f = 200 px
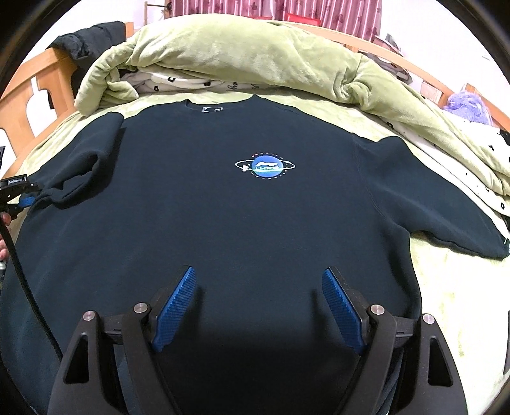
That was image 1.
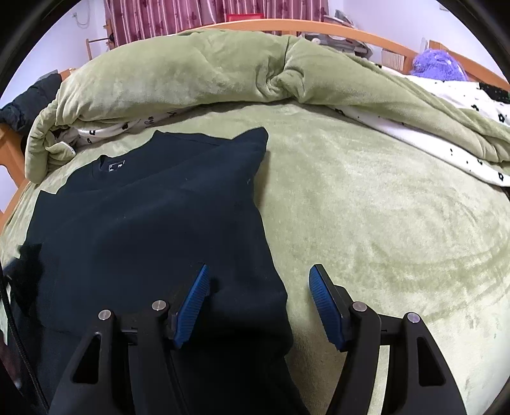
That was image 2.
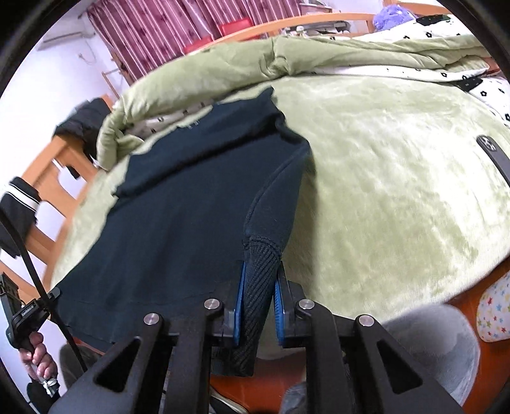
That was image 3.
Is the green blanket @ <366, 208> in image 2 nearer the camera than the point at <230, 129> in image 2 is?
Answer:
Yes.
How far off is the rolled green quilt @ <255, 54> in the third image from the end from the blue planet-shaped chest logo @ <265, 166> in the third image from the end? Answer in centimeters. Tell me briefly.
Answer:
My estimate is 35.7 cm.
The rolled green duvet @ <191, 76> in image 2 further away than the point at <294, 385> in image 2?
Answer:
Yes.
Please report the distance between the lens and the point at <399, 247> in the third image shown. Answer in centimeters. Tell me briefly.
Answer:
That's 16.2 cm.
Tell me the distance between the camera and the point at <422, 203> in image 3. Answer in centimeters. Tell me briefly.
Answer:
17.2 cm, roughly.
